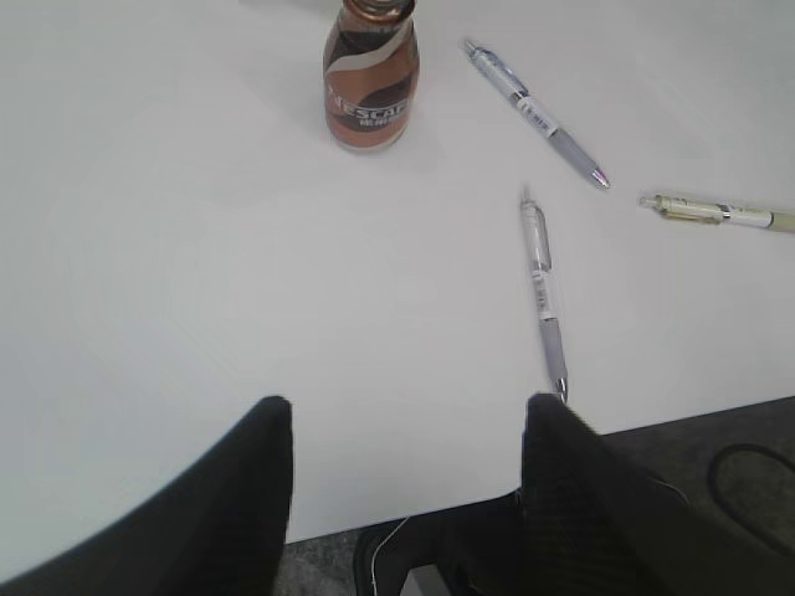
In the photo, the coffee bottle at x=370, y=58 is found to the left of the gripper.
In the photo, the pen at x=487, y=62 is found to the right of the gripper.
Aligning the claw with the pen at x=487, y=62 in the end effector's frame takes 6.0 cm right and 5.9 cm up.
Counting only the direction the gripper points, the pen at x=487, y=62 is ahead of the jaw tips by 37.1 cm.
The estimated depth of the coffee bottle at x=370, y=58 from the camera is 32.5 cm.
